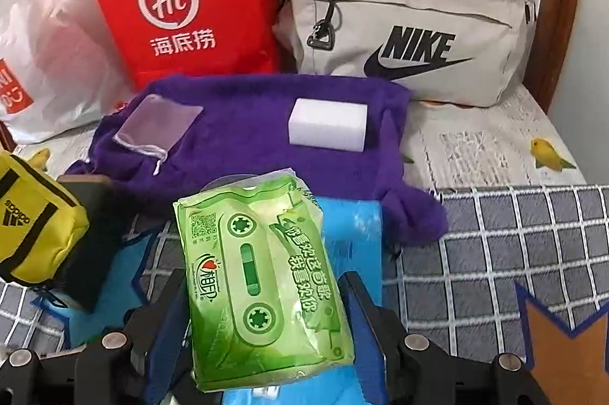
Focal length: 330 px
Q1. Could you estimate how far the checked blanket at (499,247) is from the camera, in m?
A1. 0.238 m

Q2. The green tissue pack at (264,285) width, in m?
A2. 0.047 m

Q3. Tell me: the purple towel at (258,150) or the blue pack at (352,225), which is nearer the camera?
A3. the blue pack

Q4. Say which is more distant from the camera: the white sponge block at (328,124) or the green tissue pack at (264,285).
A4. the white sponge block

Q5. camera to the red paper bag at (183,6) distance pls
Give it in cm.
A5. 35.7 cm

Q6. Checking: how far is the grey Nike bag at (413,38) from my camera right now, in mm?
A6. 331 mm

